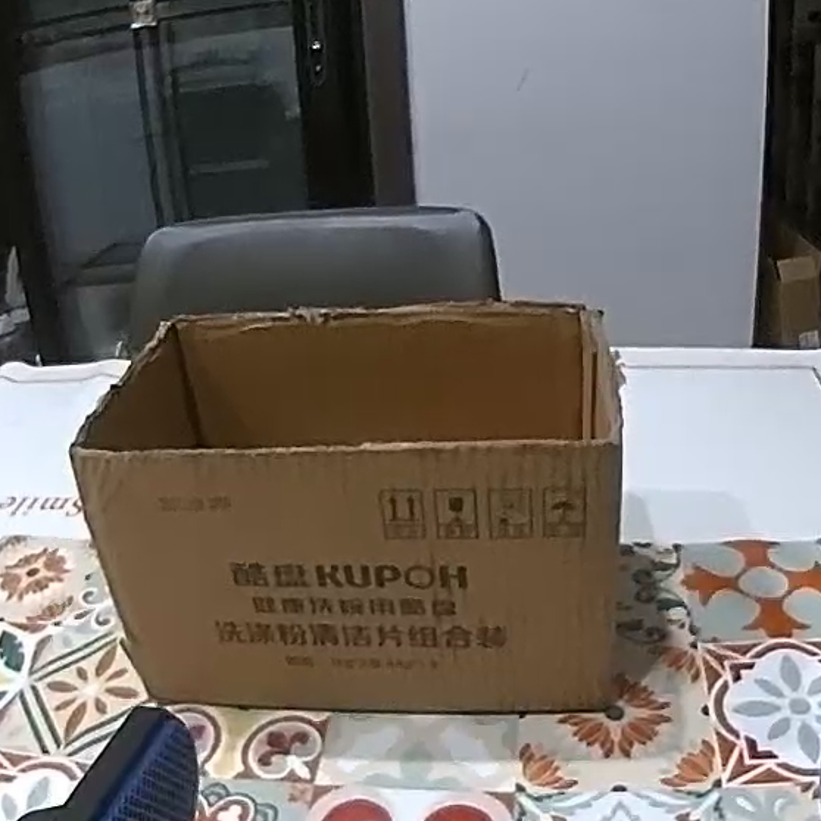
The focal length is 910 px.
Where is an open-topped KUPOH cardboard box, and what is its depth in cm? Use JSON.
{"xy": [358, 546], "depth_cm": 37.1}
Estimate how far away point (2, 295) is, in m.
2.545
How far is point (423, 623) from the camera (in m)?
0.393
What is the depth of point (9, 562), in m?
0.542
